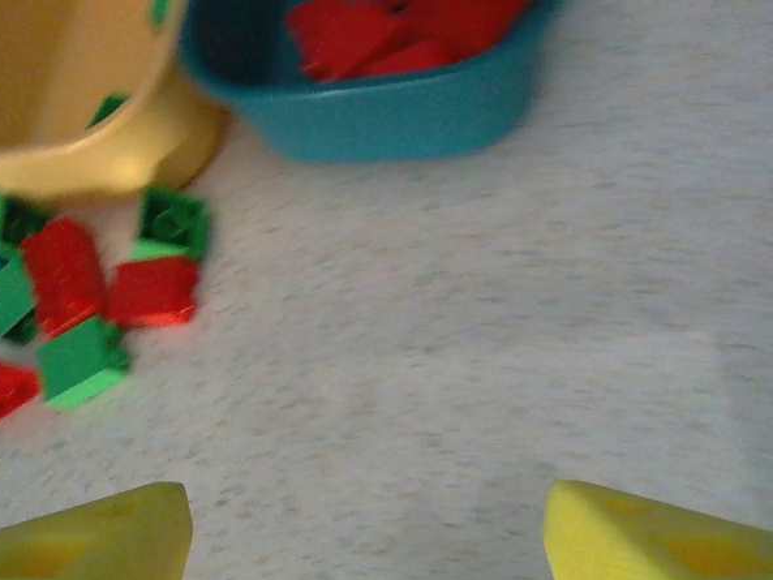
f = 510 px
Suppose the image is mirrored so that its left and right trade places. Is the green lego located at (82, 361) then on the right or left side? right
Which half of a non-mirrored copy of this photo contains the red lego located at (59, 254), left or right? left
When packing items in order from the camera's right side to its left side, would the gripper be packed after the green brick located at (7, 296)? no
